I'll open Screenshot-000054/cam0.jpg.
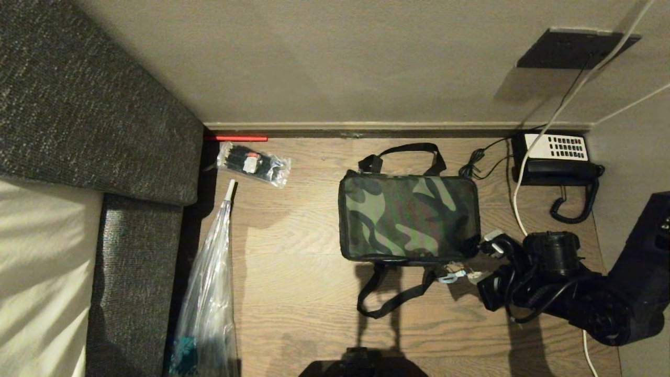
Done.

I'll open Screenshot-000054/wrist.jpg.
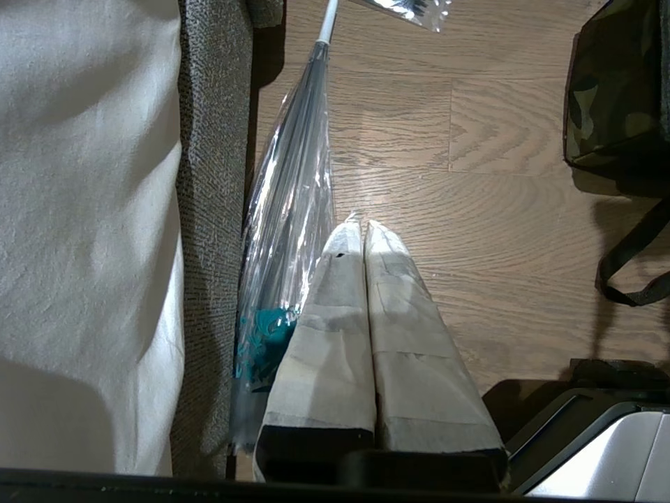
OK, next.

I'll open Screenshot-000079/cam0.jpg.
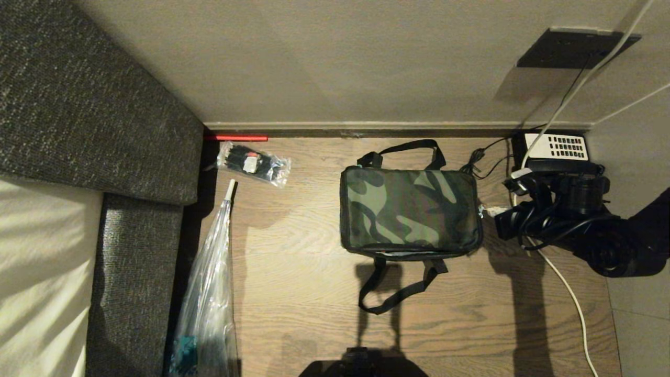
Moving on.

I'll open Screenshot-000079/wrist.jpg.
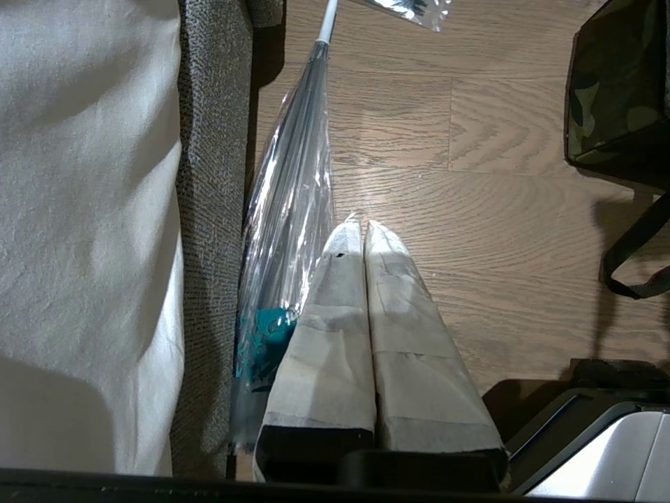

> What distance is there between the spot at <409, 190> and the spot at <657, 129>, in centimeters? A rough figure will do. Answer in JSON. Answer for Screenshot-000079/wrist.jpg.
{"value_cm": 28}
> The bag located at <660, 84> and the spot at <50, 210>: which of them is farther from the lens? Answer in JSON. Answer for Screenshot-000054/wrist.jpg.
{"value": "bag located at <660, 84>"}
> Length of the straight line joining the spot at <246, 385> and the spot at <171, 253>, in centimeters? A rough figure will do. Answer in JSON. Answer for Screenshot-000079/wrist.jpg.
{"value_cm": 29}
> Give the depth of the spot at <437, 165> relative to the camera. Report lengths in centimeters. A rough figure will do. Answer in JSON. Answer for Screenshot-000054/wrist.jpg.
{"value_cm": 63}
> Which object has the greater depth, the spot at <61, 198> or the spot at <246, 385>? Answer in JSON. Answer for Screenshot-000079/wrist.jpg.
{"value": "spot at <246, 385>"}
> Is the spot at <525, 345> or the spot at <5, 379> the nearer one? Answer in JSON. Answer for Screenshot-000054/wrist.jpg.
{"value": "spot at <5, 379>"}
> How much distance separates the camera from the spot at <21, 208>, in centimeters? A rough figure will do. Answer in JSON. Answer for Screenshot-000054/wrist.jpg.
{"value_cm": 15}
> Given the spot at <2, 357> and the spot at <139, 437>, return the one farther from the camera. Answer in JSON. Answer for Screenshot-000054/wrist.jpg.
{"value": "spot at <139, 437>"}
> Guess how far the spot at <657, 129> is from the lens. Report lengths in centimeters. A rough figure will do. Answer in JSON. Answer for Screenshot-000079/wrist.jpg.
{"value_cm": 47}
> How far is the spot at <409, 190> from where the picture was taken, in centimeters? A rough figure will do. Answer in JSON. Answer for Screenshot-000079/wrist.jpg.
{"value_cm": 63}
